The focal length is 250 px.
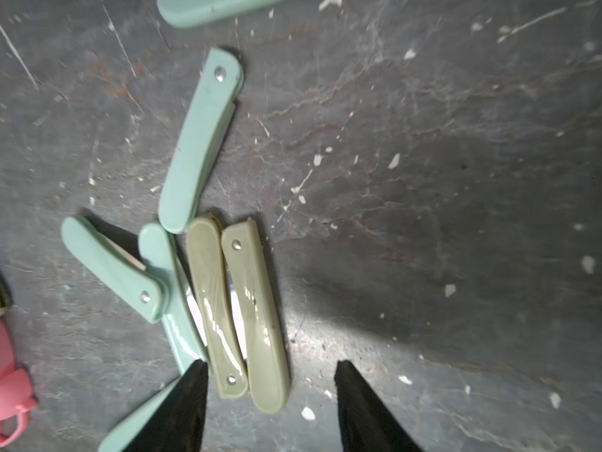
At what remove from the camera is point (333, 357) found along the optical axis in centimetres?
13.6

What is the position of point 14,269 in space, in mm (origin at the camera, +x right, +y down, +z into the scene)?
(-232, 33, 180)

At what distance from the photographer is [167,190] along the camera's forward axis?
0.138 metres

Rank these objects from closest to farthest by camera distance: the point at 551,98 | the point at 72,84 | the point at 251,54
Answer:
the point at 551,98 < the point at 251,54 < the point at 72,84

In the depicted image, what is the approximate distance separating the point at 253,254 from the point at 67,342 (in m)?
0.172

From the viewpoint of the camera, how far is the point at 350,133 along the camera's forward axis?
0.418 ft

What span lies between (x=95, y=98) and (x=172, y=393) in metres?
0.179

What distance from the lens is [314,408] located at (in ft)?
0.460

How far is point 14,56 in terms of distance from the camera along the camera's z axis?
16.6cm

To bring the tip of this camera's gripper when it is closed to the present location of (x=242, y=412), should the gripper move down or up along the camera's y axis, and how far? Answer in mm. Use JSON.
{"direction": "down", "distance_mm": 54}

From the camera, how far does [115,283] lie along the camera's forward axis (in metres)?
0.144

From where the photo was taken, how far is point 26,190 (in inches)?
6.78

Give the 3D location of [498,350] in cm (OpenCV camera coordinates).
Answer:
(8.7, 5.1, 12.3)

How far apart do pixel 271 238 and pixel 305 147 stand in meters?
0.049

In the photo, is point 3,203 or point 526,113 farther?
point 3,203

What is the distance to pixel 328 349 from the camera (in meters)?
0.136

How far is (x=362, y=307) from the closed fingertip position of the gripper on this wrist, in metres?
0.056

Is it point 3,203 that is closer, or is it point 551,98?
point 551,98

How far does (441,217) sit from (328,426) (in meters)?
0.117

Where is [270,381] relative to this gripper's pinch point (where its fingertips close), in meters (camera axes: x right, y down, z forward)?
(-0.008, 0.027, 0.041)

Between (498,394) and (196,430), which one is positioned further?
(498,394)

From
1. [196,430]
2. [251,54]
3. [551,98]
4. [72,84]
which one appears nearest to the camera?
[196,430]

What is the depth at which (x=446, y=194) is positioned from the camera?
0.400ft

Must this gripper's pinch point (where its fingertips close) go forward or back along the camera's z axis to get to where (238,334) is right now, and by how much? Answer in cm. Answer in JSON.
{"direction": "forward", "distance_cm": 4.4}

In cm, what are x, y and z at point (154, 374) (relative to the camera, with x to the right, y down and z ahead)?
(-9.9, 9.3, 15.9)

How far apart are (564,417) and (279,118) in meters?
0.178

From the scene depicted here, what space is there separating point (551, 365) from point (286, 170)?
14.1 centimetres
